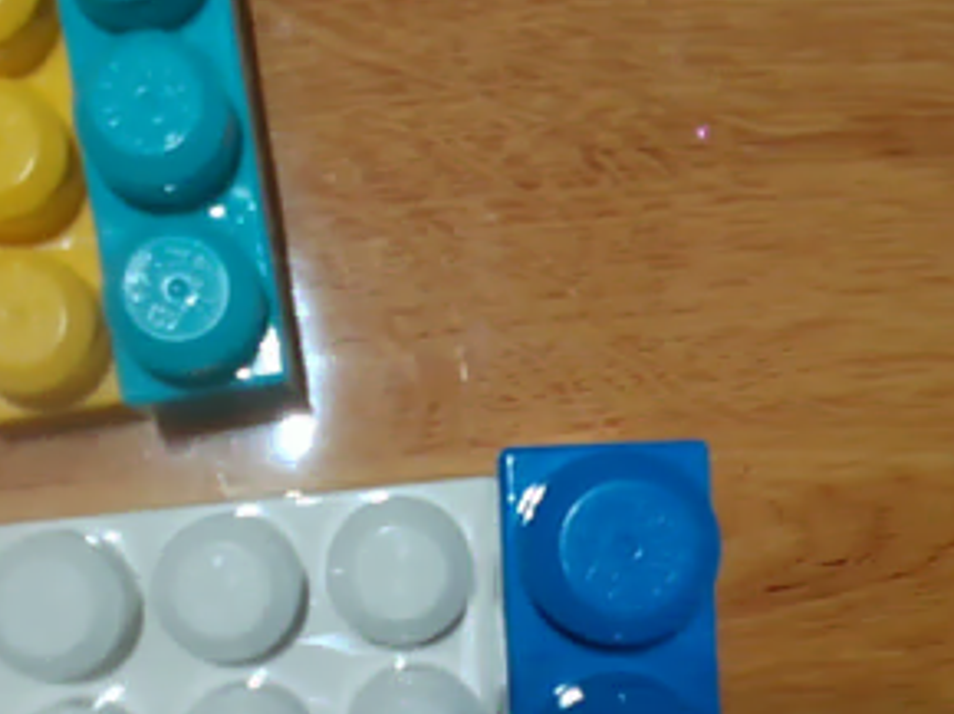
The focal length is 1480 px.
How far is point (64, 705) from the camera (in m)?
0.277
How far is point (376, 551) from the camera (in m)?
0.268
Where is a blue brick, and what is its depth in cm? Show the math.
Position in the image: (159, 67)
Endpoints: (85, 170), (258, 143)
Size in the image = √((258 − 85)² + (170 − 143)²) = 175 px
Real size ≈ 3.1 cm
Depth = focal length × real size ÷ size in the image = 1480 × 3.1 ÷ 175 = 26.2 cm
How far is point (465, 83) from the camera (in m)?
0.309
